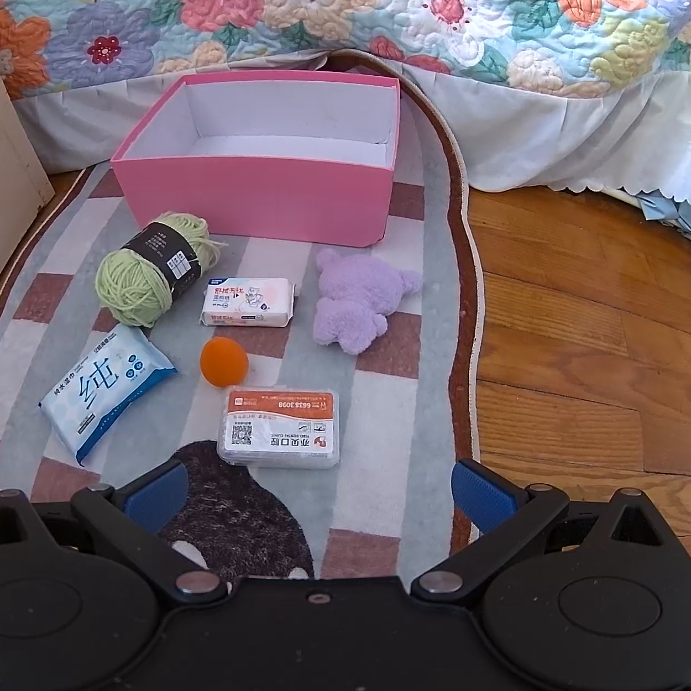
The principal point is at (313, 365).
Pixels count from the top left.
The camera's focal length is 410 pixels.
Express the location of the purple plush toy relative to the camera as a 3D vector in inches, with the axes being x right, y down, z forward. 1.2, -2.2, 13.6
Measured from the camera, what are the coordinates of the orange label along x right, y down, z forward? Please use inches. -1.1, 1.7, 11.7
